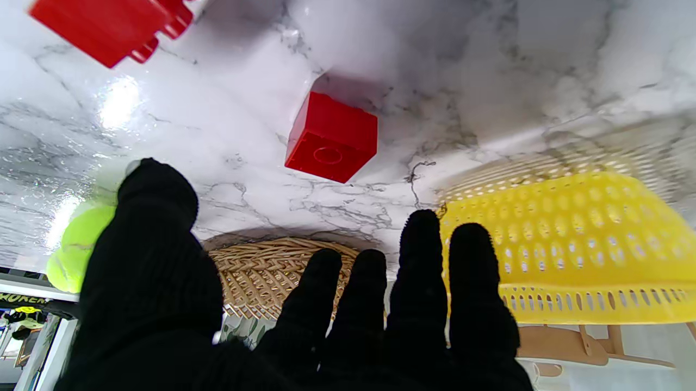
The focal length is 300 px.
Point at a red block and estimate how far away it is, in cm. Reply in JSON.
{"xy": [332, 142], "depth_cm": 11.9}
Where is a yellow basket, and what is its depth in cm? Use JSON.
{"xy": [595, 243], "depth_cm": 12.5}
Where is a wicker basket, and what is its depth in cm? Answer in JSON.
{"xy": [259, 266], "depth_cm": 28.0}
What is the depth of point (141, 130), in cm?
15.9
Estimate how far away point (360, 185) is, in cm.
19.9
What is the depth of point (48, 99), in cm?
14.0
